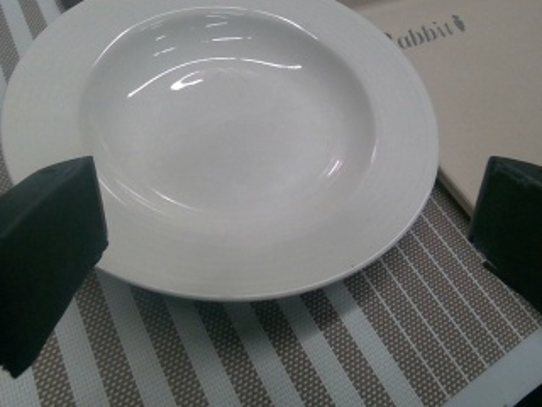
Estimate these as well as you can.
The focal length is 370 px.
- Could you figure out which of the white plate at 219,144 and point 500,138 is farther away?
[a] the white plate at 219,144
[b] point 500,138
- b
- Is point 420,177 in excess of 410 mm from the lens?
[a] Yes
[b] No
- b
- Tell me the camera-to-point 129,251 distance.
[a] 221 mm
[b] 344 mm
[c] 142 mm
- c
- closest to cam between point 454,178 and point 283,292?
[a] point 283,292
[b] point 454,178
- a
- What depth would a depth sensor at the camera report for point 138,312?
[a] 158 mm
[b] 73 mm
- a
